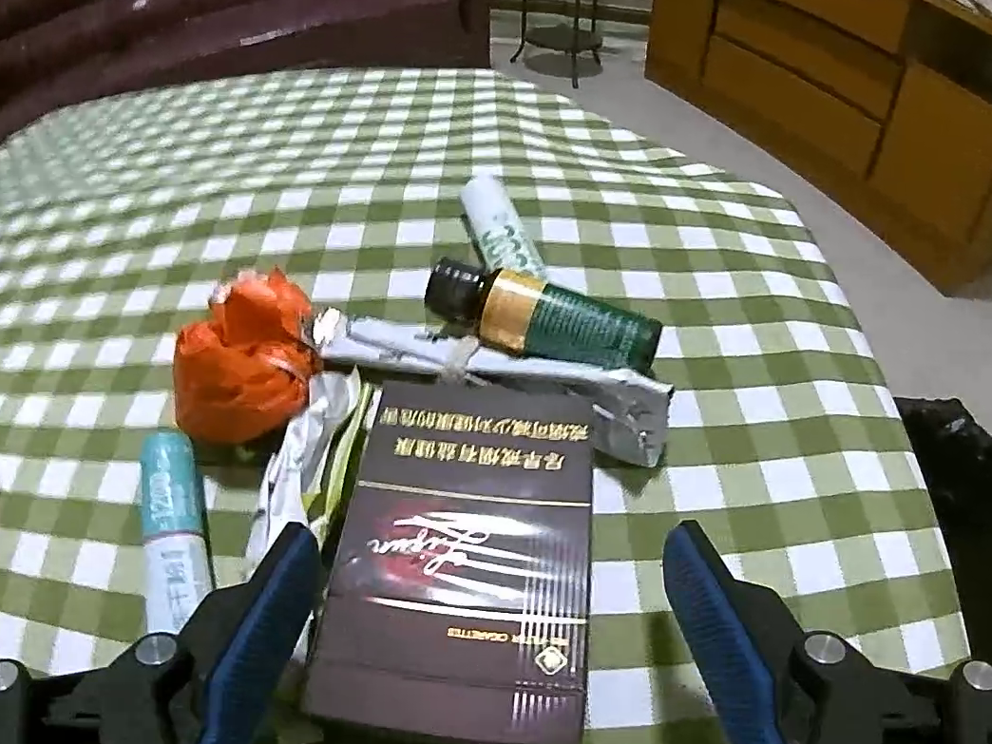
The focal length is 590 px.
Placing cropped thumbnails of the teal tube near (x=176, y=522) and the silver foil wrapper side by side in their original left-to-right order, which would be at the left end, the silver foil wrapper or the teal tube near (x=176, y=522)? the teal tube
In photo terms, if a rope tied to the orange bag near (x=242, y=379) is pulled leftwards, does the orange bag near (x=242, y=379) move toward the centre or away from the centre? away from the centre
